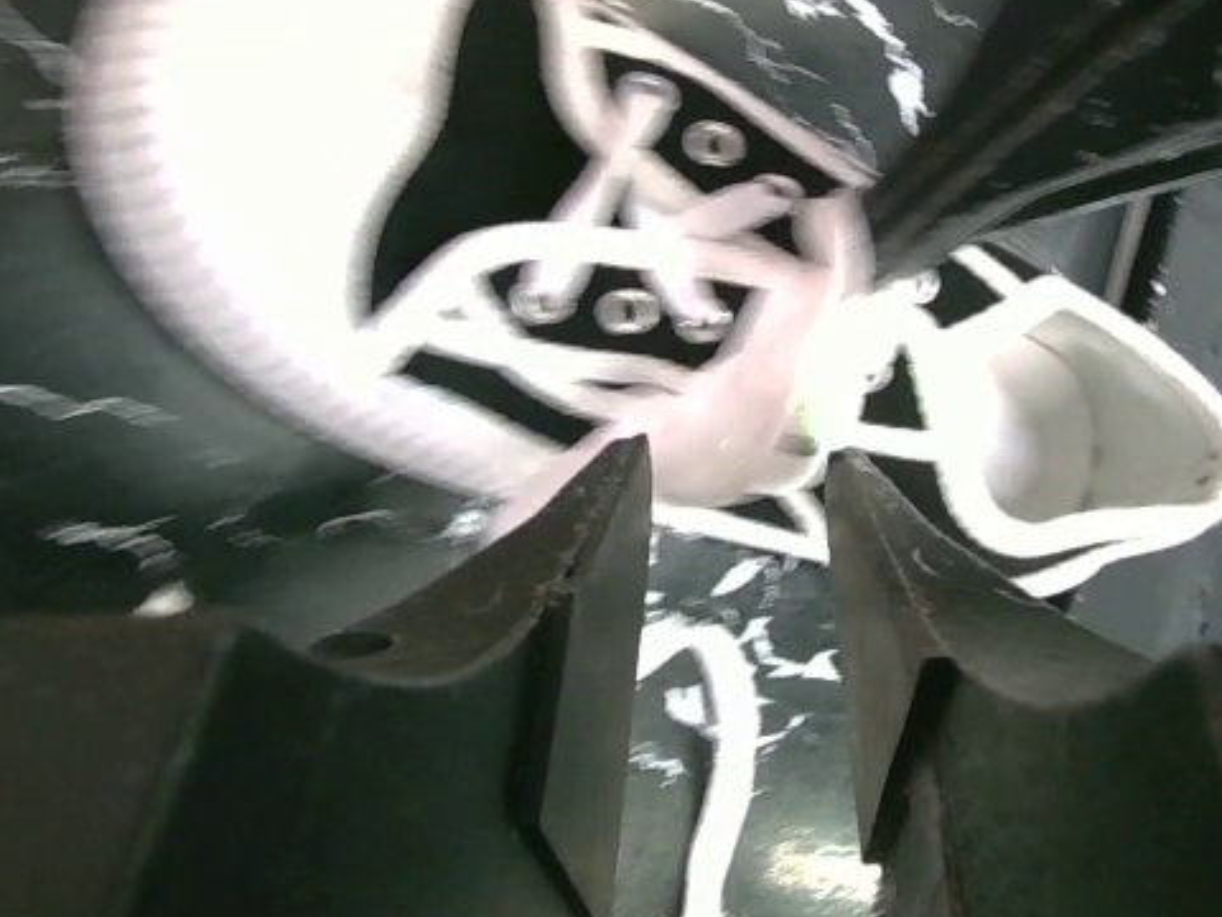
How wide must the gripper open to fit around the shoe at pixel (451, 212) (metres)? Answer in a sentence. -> Width-wise, the shoe at pixel (451, 212) comes in at 0.132 metres.
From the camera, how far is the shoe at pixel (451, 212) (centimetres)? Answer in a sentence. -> From the viewpoint of this photo, the shoe at pixel (451, 212) is 17.2 centimetres away.
